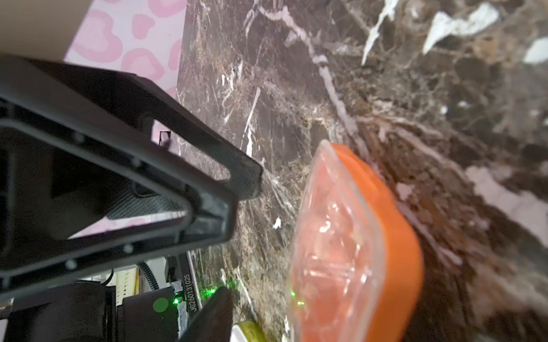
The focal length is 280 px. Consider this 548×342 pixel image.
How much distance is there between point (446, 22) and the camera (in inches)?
3.02

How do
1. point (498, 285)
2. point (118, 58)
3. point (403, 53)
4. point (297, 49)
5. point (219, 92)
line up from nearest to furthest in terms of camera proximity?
point (498, 285) < point (403, 53) < point (297, 49) < point (219, 92) < point (118, 58)

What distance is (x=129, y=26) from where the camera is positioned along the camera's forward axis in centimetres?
43.9

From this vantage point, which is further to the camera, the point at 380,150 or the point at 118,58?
the point at 118,58

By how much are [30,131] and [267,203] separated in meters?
0.125

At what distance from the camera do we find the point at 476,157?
73mm

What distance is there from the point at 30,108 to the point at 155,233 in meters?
0.043

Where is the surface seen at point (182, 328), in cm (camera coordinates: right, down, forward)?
(-9.5, 15.3, 32.5)

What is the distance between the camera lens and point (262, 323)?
7.62 inches

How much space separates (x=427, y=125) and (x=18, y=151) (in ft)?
0.389

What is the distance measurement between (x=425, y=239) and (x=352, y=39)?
7.8 cm

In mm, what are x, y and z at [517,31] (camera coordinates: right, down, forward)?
(61, -33, 62)

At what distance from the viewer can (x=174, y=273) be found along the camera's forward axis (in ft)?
1.263

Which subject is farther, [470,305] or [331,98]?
[331,98]

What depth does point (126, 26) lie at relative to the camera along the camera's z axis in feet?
1.436

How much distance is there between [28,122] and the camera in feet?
0.250

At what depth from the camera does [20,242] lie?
0.092 metres

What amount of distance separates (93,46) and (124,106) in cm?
39.6

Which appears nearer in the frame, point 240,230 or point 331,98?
point 331,98

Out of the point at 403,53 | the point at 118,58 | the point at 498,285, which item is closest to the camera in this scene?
the point at 498,285

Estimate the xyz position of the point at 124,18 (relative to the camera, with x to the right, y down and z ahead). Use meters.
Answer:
(-0.226, -0.217, 0.431)

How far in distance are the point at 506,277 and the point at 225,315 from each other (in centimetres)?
8.1

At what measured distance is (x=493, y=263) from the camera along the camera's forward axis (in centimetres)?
7.1
